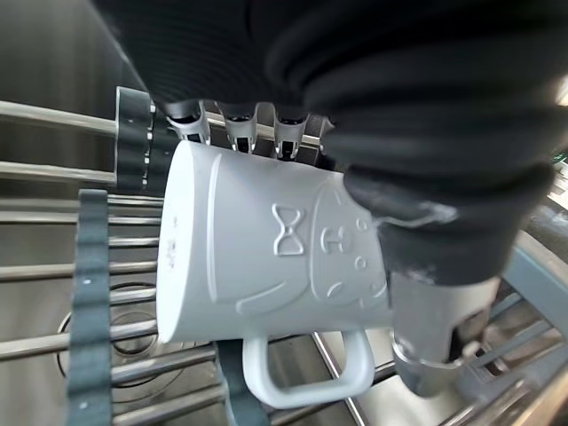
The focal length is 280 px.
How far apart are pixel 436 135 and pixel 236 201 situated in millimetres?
58

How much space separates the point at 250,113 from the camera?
0.130 metres

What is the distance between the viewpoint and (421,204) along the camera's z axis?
4.7 centimetres

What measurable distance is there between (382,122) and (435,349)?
48mm

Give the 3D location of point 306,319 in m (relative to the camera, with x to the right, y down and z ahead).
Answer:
(0.006, 0.033, 0.099)

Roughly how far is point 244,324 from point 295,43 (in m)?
0.078

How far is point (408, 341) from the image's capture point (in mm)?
63

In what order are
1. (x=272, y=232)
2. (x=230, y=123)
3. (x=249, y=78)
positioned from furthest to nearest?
(x=230, y=123) → (x=272, y=232) → (x=249, y=78)

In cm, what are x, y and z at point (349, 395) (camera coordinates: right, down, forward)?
(2.5, 6.9, 11.4)

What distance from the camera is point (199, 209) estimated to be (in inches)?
3.11

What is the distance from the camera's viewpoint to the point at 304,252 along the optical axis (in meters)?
0.092

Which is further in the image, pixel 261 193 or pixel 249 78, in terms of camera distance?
pixel 261 193

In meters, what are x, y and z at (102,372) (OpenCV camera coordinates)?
(-0.069, 0.053, 0.101)

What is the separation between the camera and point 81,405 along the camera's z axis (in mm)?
92

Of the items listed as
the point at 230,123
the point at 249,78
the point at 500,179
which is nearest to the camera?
the point at 500,179

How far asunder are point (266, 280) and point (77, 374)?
0.257ft

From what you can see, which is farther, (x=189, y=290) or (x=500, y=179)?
(x=189, y=290)

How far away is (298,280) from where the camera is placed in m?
0.091

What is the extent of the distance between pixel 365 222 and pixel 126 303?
114 millimetres

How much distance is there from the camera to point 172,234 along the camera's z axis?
0.104 metres

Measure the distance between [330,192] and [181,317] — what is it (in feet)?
0.215

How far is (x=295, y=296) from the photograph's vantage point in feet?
0.302

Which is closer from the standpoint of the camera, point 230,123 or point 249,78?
point 249,78
